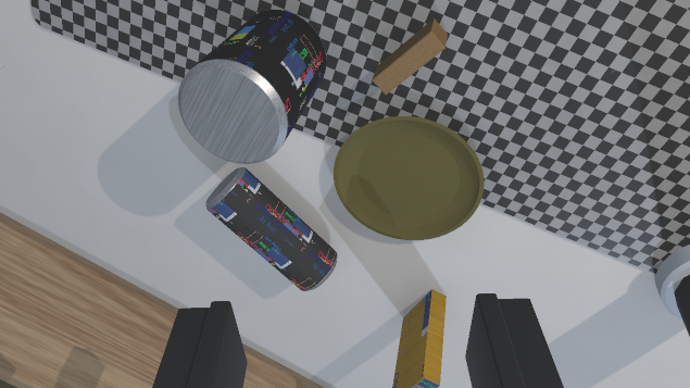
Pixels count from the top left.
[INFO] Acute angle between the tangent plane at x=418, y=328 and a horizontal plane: 90°
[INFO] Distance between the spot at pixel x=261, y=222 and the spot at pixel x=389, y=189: 122 mm
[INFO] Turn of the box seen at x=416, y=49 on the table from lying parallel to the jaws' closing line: 42°
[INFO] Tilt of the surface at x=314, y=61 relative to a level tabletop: 90°
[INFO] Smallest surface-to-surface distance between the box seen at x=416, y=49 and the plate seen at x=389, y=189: 27 mm
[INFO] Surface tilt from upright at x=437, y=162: 90°
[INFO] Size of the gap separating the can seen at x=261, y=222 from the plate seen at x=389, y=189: 45 mm
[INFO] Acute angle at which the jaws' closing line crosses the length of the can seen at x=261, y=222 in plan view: 49°
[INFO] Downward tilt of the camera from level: 51°
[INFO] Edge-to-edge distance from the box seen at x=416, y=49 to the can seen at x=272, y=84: 40 mm
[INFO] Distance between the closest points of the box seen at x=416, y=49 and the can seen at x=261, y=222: 158 mm
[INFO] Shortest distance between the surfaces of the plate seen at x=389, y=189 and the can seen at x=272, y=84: 47 mm
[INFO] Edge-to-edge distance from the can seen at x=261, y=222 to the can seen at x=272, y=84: 77 mm
